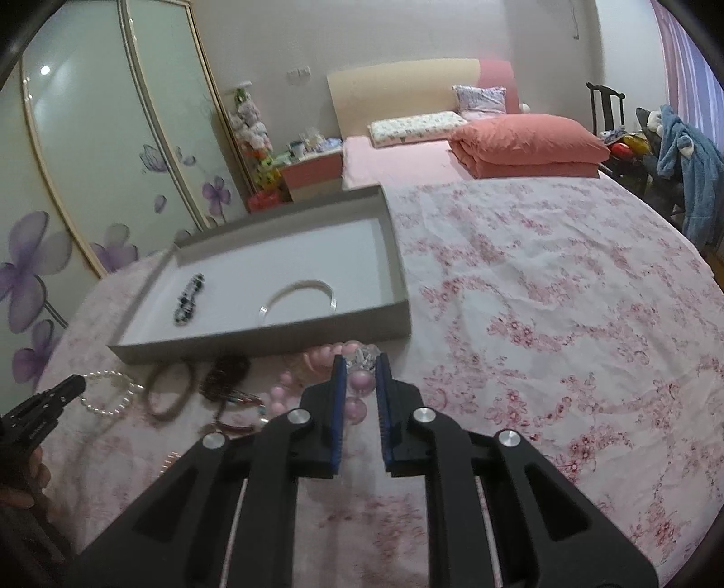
> I want to know how far the point at <567, 264> is from the camera. In meters, please. Digits only.
0.206
> How far away from the viewer does the point at <284, 395> sit, in meters? Digits only.
0.172
> From where this photo was taken, how far away is the point at <549, 281>, in meters? Digits only.
0.198
> What's the range from the camera to the point at <543, 93>, in meters? Digits only.
1.530
> What depth does the camera see the point at <322, 168> at, in meters? Digits only.
1.809
> From where the camera stands, is the point at <150, 222> or the point at <204, 387> closer?
point at <204, 387>
> distance from the point at <549, 281> to the point at <150, 222>, in meters? Digits only.
1.537
> How far would I have to move to get from the point at <284, 395> to the point at <567, 264> in a straight line, in meters? Digits only.
0.263
